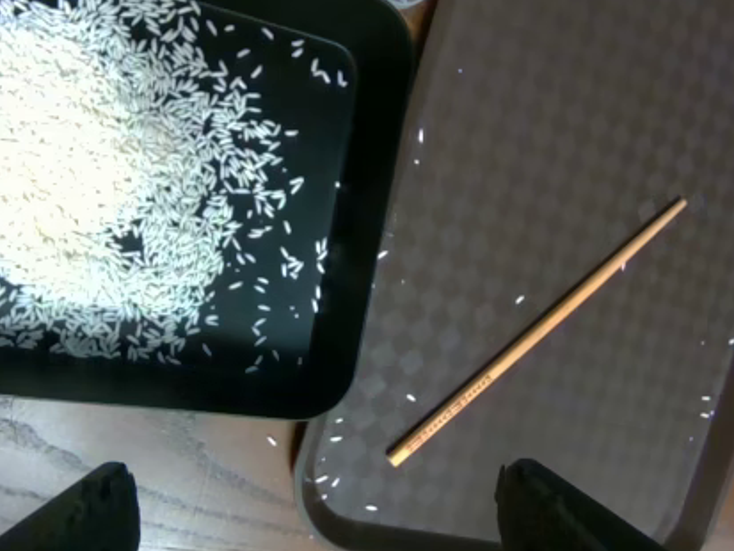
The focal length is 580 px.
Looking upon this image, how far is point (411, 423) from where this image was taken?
0.320 m

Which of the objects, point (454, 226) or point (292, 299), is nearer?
point (292, 299)

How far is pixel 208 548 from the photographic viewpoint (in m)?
0.288

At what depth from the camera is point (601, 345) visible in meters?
0.365

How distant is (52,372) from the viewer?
237 mm

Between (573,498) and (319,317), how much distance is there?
0.721ft

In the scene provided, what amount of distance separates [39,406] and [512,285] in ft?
0.826

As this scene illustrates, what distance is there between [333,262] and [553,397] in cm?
16.4

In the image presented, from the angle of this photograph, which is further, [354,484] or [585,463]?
[585,463]

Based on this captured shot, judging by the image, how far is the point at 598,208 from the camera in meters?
0.352

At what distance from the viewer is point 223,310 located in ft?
0.896

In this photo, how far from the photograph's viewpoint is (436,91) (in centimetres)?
30.3

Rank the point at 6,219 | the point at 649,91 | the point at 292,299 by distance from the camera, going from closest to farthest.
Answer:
the point at 6,219
the point at 292,299
the point at 649,91

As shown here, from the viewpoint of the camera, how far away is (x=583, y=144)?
34.3 cm

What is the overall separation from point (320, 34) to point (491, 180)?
0.389ft

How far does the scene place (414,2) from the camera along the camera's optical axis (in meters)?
0.290

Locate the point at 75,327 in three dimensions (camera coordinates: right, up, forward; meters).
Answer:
(-0.131, -0.024, 0.248)

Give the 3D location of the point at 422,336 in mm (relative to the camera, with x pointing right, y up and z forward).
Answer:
(29, -33, 316)

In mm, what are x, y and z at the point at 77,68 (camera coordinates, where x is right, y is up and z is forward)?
(-124, 89, 237)

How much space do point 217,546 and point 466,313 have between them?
0.594 ft

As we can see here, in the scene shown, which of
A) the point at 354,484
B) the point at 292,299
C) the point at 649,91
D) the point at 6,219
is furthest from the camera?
the point at 649,91

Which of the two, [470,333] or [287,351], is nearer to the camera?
[287,351]

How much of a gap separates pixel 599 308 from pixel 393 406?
143mm
